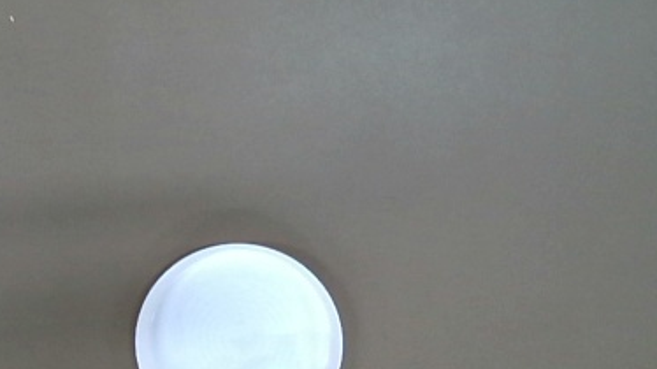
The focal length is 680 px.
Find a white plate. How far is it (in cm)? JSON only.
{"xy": [238, 315], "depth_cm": 61.5}
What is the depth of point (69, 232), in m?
0.615
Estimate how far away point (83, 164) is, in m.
0.606
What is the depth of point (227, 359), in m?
0.621
